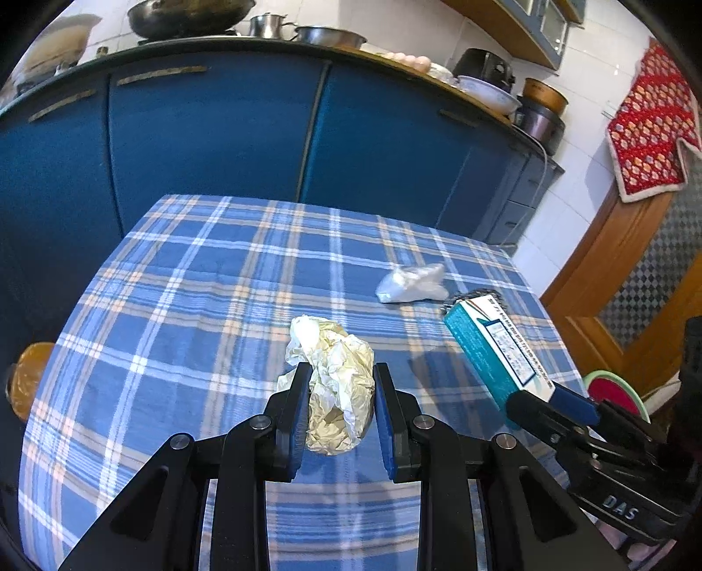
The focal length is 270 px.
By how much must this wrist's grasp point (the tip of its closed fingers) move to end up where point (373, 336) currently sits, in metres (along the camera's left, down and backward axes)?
(-0.023, -0.005, -0.091)

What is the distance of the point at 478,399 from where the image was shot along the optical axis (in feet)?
0.643

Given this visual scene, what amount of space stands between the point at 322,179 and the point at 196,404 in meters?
0.502

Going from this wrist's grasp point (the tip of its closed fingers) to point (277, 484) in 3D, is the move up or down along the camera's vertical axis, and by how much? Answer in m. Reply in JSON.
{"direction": "down", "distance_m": 0.071}

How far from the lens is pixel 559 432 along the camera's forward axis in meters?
0.090

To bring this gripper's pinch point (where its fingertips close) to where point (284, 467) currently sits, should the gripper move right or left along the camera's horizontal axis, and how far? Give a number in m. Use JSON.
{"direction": "left", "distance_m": 0.017}

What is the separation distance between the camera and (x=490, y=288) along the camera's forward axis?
0.319 m

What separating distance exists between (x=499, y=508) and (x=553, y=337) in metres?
0.338

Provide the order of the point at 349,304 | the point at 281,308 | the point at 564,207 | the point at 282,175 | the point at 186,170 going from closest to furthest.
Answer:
the point at 281,308 < the point at 349,304 < the point at 186,170 < the point at 282,175 < the point at 564,207

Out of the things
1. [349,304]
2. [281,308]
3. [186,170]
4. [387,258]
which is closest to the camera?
[281,308]

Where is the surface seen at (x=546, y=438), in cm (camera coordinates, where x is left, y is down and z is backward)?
(-10.4, 7.1, -9.7)

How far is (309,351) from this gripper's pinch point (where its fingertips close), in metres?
0.028

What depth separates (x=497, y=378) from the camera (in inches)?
5.38

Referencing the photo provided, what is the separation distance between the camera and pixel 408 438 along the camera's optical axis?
0.073 m

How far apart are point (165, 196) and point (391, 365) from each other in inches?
14.76

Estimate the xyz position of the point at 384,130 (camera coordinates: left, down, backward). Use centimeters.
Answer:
(-8.3, -36.4, -49.4)

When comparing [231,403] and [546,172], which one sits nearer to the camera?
[231,403]

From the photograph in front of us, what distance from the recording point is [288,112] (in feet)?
1.283

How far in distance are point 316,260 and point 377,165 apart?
15.94 inches

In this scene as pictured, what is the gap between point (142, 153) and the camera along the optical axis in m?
0.310

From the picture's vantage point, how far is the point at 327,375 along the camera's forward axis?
0.321ft

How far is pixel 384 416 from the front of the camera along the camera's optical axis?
3.30 inches

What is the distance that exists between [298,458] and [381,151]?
605 millimetres

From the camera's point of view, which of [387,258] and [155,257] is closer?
[155,257]

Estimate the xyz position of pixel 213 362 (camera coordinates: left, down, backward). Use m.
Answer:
(0.093, 0.043, -0.171)

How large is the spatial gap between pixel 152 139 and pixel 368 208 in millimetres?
513

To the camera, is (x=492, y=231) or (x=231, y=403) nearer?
(x=231, y=403)
